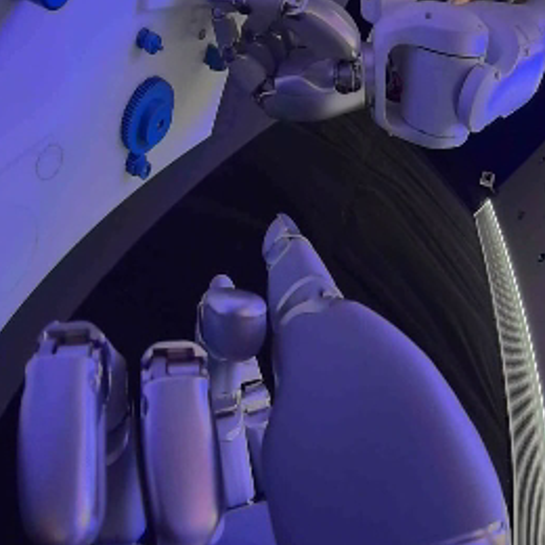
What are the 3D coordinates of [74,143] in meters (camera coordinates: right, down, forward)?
(-0.148, -0.082, 0.181)

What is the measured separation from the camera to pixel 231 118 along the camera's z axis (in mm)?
451

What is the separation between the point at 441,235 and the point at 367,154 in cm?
65.4

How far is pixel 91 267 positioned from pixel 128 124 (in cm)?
15.0

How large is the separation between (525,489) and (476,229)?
229.7 centimetres

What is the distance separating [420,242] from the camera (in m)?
1.428

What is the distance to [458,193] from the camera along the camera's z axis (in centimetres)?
264.4

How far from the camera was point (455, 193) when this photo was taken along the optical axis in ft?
8.573

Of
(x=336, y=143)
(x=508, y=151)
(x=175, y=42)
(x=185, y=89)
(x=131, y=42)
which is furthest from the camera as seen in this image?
(x=508, y=151)

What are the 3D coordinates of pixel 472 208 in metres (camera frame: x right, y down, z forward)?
(2.169, -0.648, 2.640)

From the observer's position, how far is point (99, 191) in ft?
0.791

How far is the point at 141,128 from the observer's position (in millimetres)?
231

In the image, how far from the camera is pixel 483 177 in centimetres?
251.7

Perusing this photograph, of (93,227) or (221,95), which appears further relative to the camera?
(221,95)

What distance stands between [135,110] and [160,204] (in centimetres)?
19.0

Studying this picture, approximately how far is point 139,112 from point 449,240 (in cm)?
204.4

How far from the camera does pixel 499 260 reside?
192.0 cm

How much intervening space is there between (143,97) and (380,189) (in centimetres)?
148.4

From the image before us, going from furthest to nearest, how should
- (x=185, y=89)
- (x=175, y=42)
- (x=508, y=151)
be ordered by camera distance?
(x=508, y=151)
(x=185, y=89)
(x=175, y=42)

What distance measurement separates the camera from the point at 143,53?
19.6cm

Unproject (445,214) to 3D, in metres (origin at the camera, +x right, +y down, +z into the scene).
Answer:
(1.356, -0.413, 1.998)

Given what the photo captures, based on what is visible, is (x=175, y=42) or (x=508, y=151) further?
(x=508, y=151)
